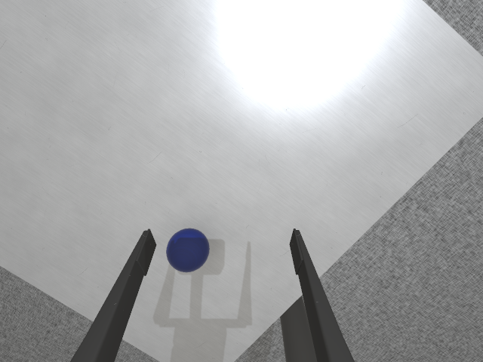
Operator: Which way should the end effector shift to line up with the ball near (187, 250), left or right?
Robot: left
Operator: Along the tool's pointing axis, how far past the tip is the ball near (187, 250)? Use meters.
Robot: approx. 0.064 meters
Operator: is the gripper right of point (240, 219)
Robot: no
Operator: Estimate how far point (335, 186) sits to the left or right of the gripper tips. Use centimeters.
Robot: right 13.9 centimeters
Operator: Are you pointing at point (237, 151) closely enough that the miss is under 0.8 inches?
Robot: no
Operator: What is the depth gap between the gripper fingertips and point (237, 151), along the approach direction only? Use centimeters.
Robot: approx. 15.7 centimeters
